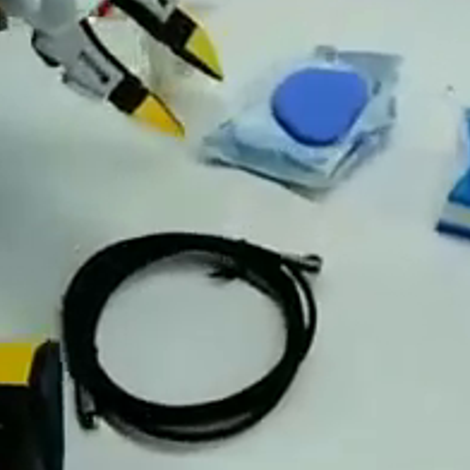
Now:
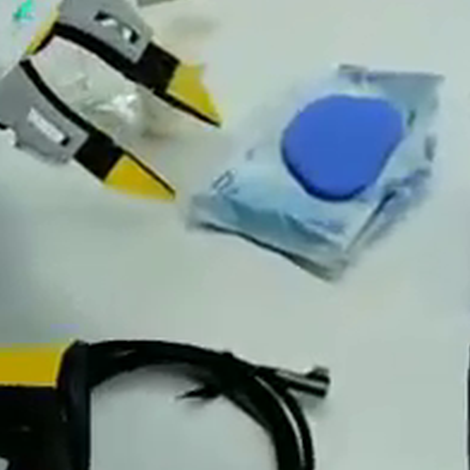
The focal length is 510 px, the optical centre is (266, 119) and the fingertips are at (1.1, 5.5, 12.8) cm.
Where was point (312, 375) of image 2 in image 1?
[308, 258]
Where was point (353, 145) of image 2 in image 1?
[329, 105]
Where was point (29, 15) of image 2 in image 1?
out of view
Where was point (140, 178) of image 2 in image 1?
[160, 116]
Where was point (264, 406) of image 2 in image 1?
[275, 282]
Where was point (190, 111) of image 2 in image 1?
[201, 66]
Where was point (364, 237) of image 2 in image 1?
[341, 170]
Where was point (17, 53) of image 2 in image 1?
[94, 1]
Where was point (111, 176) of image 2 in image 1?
[137, 112]
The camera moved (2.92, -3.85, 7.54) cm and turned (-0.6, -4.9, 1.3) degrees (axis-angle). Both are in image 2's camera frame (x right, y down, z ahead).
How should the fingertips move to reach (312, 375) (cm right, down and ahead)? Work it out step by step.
Match in image 1: (308, 258)
Lens distortion: too large to triangulate
Estimated depth ≈ 20.4 cm
Right of the camera ≈ 2.0 cm
Down from the camera ≈ 11.3 cm
From the fingertips = (right, down, depth) − fingertips = (2.0, 11.3, 20.4) − (1.1, 5.5, 12.8) = (0.9, 5.8, 7.6) cm
Is that point where the fingertips would close? no
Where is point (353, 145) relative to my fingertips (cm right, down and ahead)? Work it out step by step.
Match in image 1: (329, 105)
Lens distortion: small
Corrected for the turn = (329, 105) rotated by (0.6, 4.9, -1.3) degrees = (373, 97)
Disparity in y = 97 − 145 = -48 px
Pixels from centre = 97 − 119 = -22 px
Depth = (focal length × move down − pixels from centre × move ahead) ÷ disparity = (510 × (-3.85) − (-22) × 7.54) ÷ (-48) = (-1963.5 − (-165.88)) ÷ (-48) = -1797.62 ÷ (-48) = 37.5 cm
Right of the camera = (x − centre x) × depth ÷ focal length = (353 − 266) × 37.5 ÷ 510 = 6.4 cm
Down from the camera = (y − centre y) × depth ÷ focal length = (145 − 119) × 37.5 ÷ 510 = 1.9 cm
From the fingertips = (right, down, depth) − fingertips = (6.4, 1.9, 37.5) − (1.1, 5.5, 12.8) = (5.3, -3.6, 24.7) cm
Is that point where the fingertips would close? no
